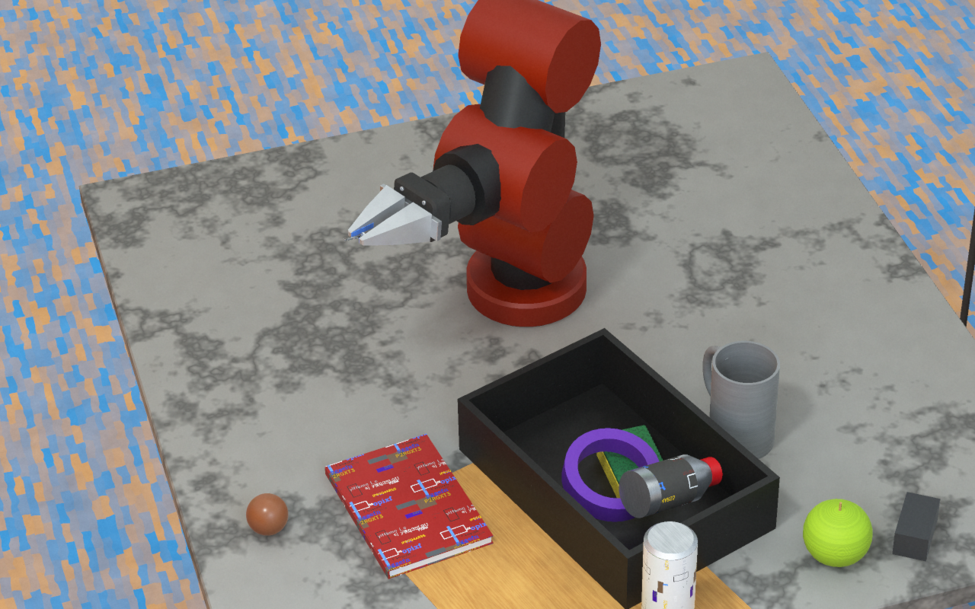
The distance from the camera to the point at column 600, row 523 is 9 ft.
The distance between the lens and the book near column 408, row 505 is 9 ft.
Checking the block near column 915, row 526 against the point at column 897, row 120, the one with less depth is the block near column 915, row 526.
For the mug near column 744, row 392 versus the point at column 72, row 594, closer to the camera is the mug near column 744, row 392.
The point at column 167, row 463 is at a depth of 9 ft.
